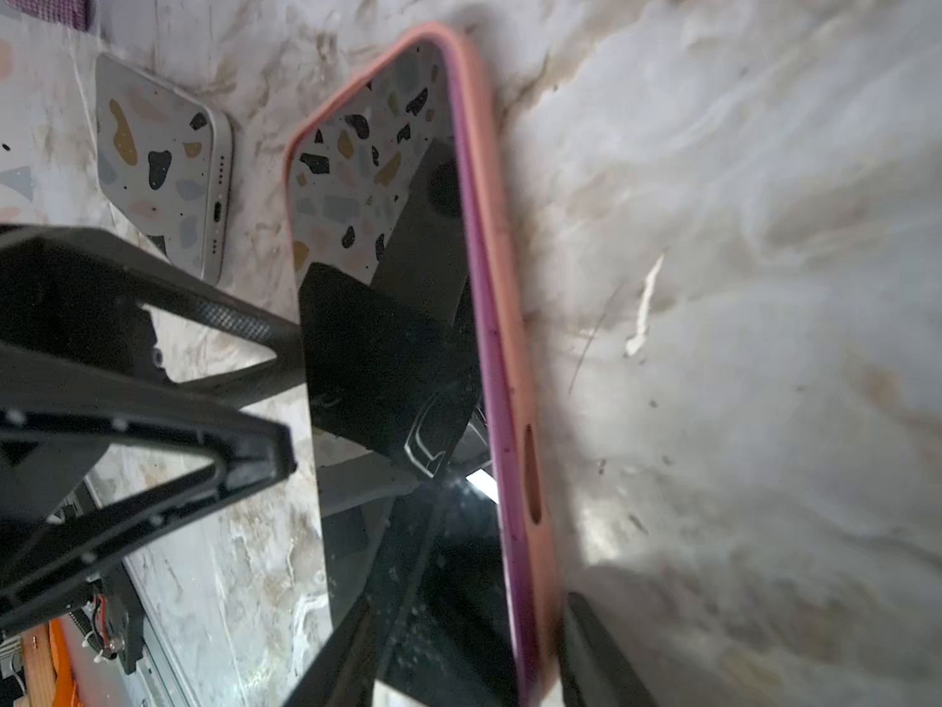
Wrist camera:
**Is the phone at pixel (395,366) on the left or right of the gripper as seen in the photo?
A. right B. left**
B. left

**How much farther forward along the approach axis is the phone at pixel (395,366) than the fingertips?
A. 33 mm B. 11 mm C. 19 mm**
A. 33 mm

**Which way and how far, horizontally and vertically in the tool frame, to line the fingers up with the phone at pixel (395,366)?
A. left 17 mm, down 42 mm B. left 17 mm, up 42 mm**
B. left 17 mm, up 42 mm

